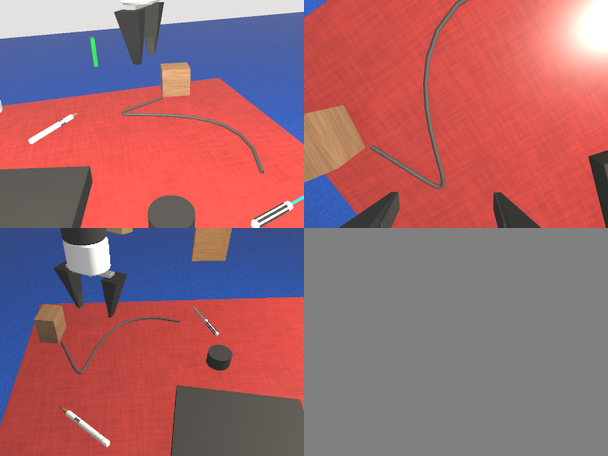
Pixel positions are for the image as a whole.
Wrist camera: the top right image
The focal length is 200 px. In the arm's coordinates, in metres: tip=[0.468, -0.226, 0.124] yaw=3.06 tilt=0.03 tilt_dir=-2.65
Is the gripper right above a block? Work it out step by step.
Block: at (328, 141)
Going straight down, the gripper lands at: (450, 143)
Error right in the picture ≈ -0.121 m
Error up in the picture ≈ 0.022 m
Picture right, in the arm's axes = (cos(yaw), sin(yaw)) = (cos(3.06), sin(3.06)) = (-0.997, 0.082)
Picture up, in the arm's axes = (-sin(yaw), cos(yaw)) = (-0.082, -0.997)
Move = error right × picture right + error up × picture up = -0.121 × (-0.997, 0.082) + 0.022 × (-0.082, -0.997) = (0.119, -0.032) m
Goal = tip + move = (0.468, -0.226) + (0.119, -0.032) = (0.587, -0.258) m
Length of the move = √(0.119² + (-0.032)²) = 0.123 m
Lined up (within 0.02 m)? 0.123 ≥ 0.02, so no
